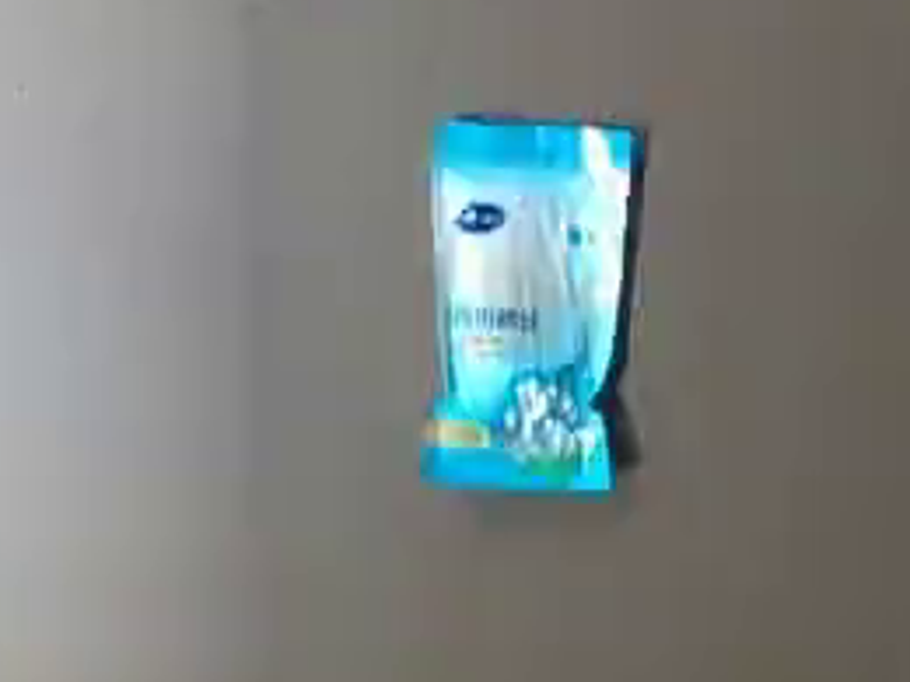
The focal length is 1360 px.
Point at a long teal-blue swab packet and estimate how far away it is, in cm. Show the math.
Position in the image: (530, 197)
Edge pixels: (520, 487), (537, 124)
Size in the image = √((537 - 520)² + (487 - 124)²) = 363 px
Actual size ≈ 17.2 cm
Depth = focal length · actual size / size in the image = 1360 · 17.2 / 363 = 64.4 cm
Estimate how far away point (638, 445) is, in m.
0.654
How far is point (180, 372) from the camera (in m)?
0.663
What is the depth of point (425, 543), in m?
0.667
